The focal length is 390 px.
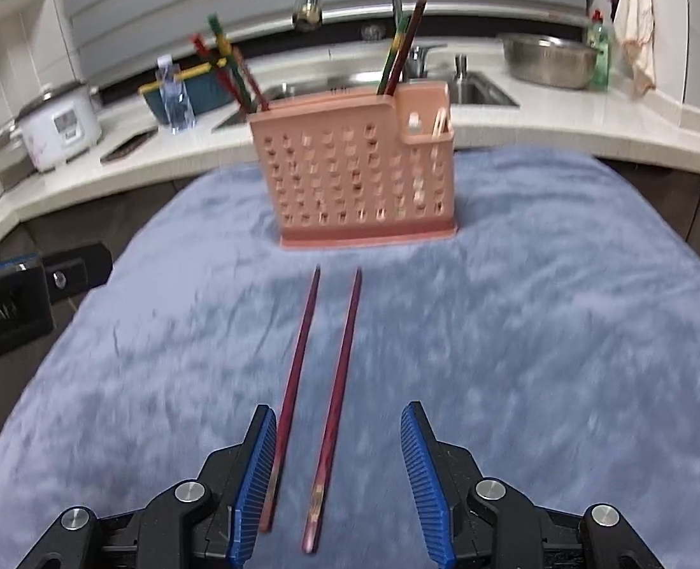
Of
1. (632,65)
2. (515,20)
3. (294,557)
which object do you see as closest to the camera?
(294,557)

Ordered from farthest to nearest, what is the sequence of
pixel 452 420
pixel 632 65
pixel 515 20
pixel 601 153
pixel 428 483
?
pixel 515 20
pixel 632 65
pixel 601 153
pixel 452 420
pixel 428 483

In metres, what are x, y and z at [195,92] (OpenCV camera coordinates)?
(-0.360, -0.467, 0.813)

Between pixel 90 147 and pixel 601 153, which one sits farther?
pixel 90 147

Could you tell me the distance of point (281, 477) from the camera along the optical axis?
0.698 feet

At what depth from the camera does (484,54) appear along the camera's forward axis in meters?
0.92

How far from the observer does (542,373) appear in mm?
240

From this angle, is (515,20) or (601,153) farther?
(515,20)

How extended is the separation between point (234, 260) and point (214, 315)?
86mm

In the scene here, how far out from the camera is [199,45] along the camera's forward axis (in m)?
0.27

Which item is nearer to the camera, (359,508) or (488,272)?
(359,508)

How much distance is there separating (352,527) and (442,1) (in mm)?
1195

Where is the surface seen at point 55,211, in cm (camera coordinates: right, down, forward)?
(-67.8, -18.8, 72.2)

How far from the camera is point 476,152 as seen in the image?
0.55 meters

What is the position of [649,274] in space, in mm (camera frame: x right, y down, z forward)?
(285, -16, 297)

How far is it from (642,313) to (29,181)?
55.65 inches

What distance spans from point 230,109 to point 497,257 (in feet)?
2.51

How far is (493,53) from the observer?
91.6 centimetres

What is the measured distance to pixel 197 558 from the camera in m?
0.06

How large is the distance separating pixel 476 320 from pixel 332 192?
6.99 inches

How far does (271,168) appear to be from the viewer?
364mm

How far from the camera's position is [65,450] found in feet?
0.76

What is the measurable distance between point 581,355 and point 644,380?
5.3 cm
